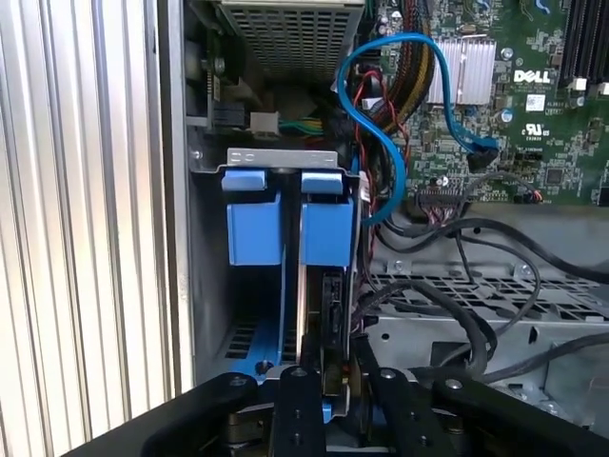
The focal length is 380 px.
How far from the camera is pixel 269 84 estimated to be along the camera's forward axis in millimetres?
265

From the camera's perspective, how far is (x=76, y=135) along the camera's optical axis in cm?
29.6

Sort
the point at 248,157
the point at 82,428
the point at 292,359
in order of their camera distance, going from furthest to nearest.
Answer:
the point at 82,428, the point at 292,359, the point at 248,157

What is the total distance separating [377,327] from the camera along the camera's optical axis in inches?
8.99

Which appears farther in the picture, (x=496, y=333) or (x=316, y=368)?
(x=496, y=333)

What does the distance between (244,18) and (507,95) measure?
0.713ft

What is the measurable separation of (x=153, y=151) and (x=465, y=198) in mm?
246

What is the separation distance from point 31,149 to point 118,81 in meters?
0.090

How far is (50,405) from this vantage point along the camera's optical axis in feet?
1.111

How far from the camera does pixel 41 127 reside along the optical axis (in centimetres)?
29.4

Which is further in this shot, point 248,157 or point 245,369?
point 245,369

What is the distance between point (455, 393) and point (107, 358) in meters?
0.328

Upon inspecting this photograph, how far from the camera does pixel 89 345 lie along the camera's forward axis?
33.0cm

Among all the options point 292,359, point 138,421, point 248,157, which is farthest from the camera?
point 292,359

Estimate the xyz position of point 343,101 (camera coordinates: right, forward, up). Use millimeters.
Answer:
(19, 186, 65)

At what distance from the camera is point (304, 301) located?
0.168 m

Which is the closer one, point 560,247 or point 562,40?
point 562,40

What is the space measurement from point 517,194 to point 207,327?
24.8cm

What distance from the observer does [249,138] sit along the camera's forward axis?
0.648 ft

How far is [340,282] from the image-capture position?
16.7cm

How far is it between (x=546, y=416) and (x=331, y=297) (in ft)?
0.316

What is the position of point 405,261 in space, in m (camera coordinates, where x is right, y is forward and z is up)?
(0.084, 0.312, -0.023)

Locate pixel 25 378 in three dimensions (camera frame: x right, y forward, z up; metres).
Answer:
(-0.250, 0.334, -0.130)
